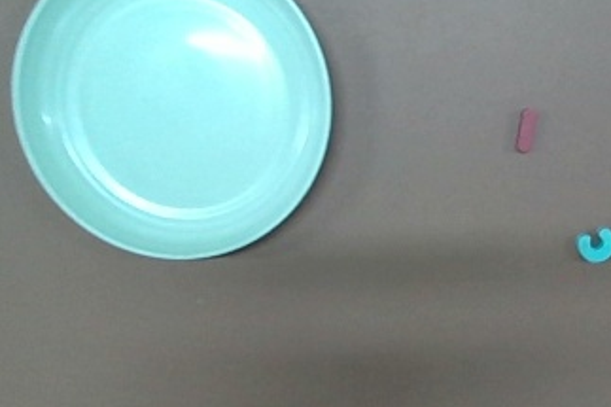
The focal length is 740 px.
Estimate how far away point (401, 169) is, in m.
0.491
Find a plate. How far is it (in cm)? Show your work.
Pixel: (174, 103)
Edges: (12, 98), (330, 98)
Apparent size = 330 - 12 = 318 px
Physical size ≈ 19.7 cm
Distance from the camera = focal length · physical size / apparent size = 740 · 19.7 / 318 = 45.8 cm
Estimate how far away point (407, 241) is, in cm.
49.9
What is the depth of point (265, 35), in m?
0.466
